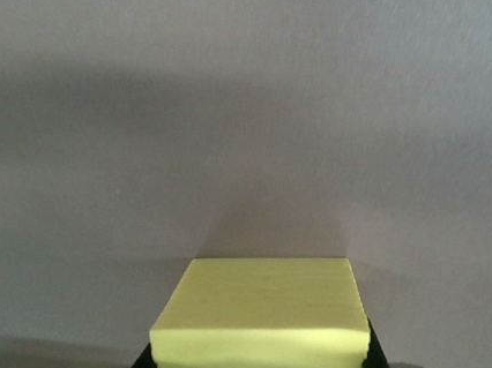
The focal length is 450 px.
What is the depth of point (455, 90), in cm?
16.7
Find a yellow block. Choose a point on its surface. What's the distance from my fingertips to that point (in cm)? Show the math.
Where the fingertips would meet: at (266, 337), depth ~ 16.4 cm
Yellow block: at (259, 340), depth ~ 12.4 cm
Forward = object depth - fingertip depth = 12.4 - 16.4 = -4.0 cm
Right of the fingertips ~ 0.1 cm
Down from the fingertips ~ -1.4 cm
Total distance = sqrt(forward**2 + right**2 + down**2) = sqrt((-4.0)**2 + 0.1**2 + (-1.4)**2) = 4.2 cm
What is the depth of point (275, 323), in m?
0.13
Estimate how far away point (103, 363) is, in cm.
19.3
